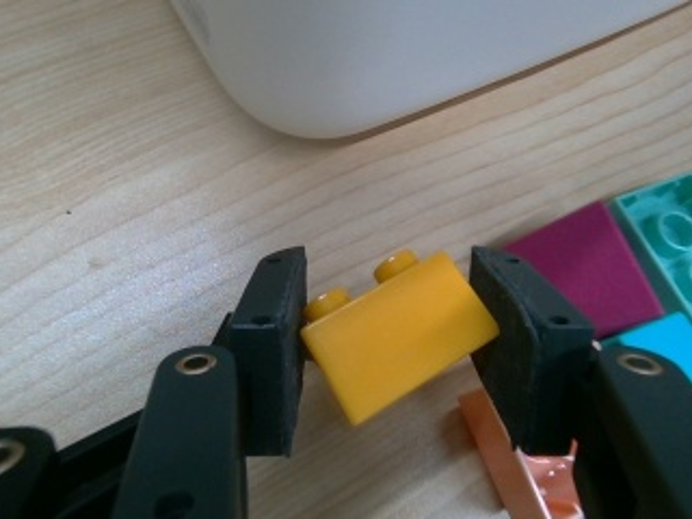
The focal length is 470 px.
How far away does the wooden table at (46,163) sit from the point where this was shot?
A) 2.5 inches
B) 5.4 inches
B
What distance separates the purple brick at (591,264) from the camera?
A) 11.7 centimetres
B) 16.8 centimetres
A
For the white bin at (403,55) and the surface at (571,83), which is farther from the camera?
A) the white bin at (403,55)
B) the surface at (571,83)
B
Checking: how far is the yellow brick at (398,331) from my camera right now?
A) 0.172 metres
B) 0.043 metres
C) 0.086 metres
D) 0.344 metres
C
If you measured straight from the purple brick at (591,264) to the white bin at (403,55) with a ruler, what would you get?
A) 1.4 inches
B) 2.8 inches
B
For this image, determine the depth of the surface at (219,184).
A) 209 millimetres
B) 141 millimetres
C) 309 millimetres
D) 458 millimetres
B
